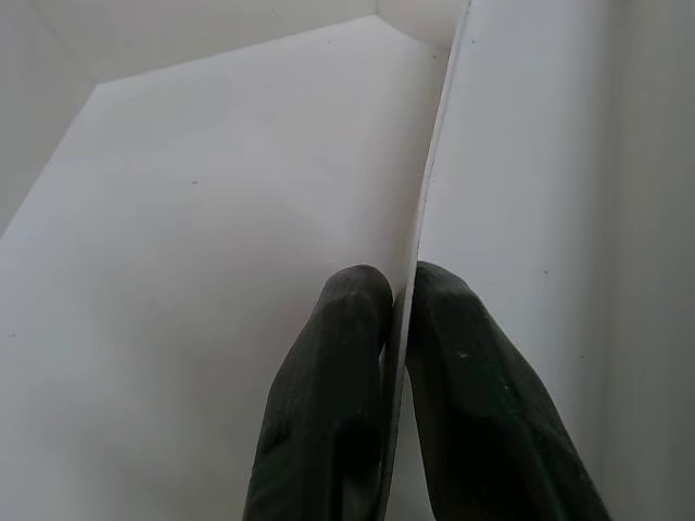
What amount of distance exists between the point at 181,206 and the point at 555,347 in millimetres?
138

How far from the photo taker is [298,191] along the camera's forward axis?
15.7 cm

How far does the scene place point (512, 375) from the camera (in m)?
0.062

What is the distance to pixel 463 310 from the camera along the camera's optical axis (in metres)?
0.070

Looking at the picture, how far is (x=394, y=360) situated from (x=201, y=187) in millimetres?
126

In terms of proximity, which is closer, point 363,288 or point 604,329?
point 363,288

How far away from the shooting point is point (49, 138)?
21.9 centimetres

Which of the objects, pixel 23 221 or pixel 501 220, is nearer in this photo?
pixel 501 220

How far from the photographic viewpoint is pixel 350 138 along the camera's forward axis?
0.167 metres

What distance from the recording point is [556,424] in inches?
2.37

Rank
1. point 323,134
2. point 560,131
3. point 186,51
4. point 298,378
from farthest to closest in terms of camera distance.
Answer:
point 186,51, point 323,134, point 560,131, point 298,378

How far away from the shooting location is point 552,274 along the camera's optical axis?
0.115 meters

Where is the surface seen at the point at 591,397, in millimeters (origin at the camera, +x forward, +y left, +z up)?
(97, -53, -31)

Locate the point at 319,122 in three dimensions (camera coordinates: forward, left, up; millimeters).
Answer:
(180, 14, 56)

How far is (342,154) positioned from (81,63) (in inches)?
6.67

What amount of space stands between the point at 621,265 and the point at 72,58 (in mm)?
266

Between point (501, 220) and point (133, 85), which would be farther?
point (133, 85)

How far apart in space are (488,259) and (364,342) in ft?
0.206

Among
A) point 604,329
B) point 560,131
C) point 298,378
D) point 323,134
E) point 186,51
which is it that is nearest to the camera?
point 298,378

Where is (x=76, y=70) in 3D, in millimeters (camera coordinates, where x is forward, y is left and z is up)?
(231, 146, 100)

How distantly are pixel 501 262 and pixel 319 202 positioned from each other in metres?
0.065

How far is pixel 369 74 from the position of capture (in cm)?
18.9

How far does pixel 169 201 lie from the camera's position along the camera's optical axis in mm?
174
